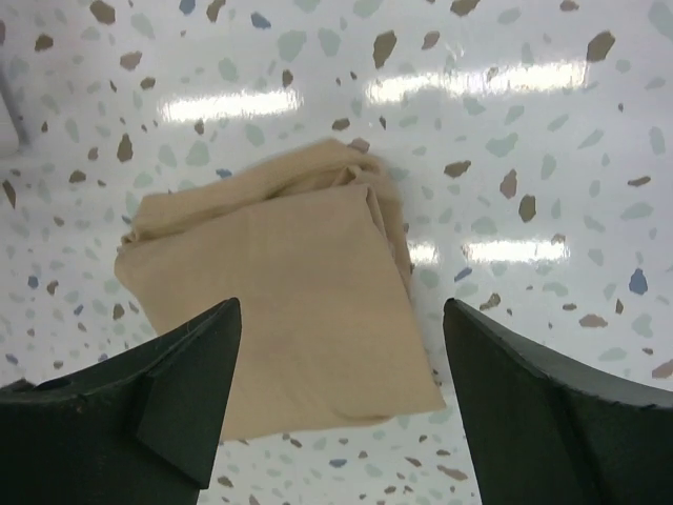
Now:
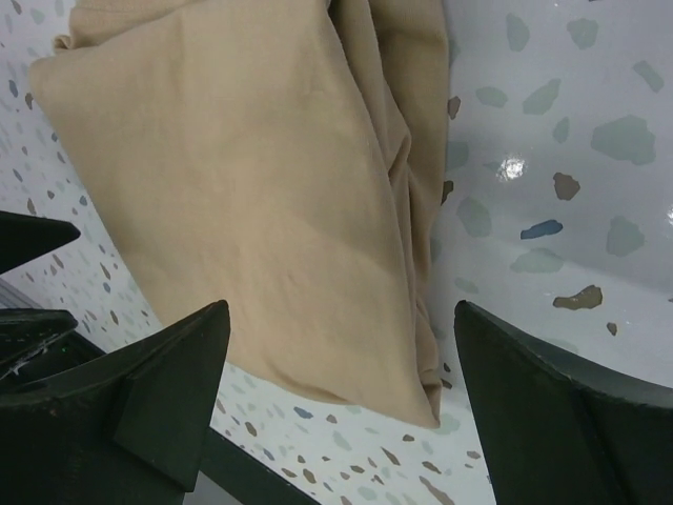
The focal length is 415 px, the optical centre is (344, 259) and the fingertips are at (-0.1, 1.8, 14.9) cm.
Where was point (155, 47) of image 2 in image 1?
[227, 231]
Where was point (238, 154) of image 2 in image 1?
[295, 280]
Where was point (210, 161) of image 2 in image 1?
[271, 288]
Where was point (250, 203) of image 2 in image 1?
[305, 305]
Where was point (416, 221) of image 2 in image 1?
[403, 289]
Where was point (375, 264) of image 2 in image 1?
[398, 315]
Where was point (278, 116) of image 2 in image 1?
[330, 253]
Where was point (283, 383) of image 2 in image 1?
[341, 421]
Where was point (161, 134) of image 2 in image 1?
[228, 281]
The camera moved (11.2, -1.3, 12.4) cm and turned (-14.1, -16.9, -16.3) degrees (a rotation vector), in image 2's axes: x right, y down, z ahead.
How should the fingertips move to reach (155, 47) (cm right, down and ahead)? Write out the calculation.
Same point in image 1: (227, 231)
Lens distortion: small
With the camera's turn undone = (227, 231) rotated by (14.1, 16.9, 16.3) degrees = (376, 112)
Shift in x = 376 − 155 = 221 px
Pixels from centre = 376 − 344 = 32 px
Depth = (focal length × move right − pixels from centre × move ahead) ÷ shift = (415 × 11.2 − 32 × 12.4) ÷ 221 = (4648 − 396.8) ÷ 221 = 4251.2 ÷ 221 = 19.2 cm
Right of the camera ≈ -8.9 cm
Down from the camera ≈ -9.9 cm
Offset = (right, down, depth) − fingertips = (-8.9, -9.9, 19.2) − (-0.1, 1.8, 14.9) = (-8.8, -11.7, 4.3) cm
If I closed now, would that point be between the fingertips? no
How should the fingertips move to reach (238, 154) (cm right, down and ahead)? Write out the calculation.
Same point in image 1: (295, 280)
Lens distortion: small
With the camera's turn undone = (295, 280) rotated by (14.1, 16.9, 16.3) degrees = (429, 180)
Shift in x = 429 − 238 = 191 px
Pixels from centre = 429 − 344 = 85 px
Depth = (focal length × move right − pixels from centre × move ahead) ÷ shift = (415 × 11.2 − 85 × 12.4) ÷ 191 = (4648 − 1054) ÷ 191 = 3594 ÷ 191 = 18.8 cm
Right of the camera = (x − centre x) × depth ÷ focal length = (238 − 344) × 18.8 ÷ 415 = -4.8 cm
Down from the camera = (y − centre y) × depth ÷ focal length = (154 − 259) × 18.8 ÷ 415 = -4.8 cm
Offset = (right, down, depth) − fingertips = (-4.8, -4.8, 18.8) − (-0.1, 1.8, 14.9) = (-4.7, -6.6, 3.9) cm
If I closed now, would that point be between the fingertips? no
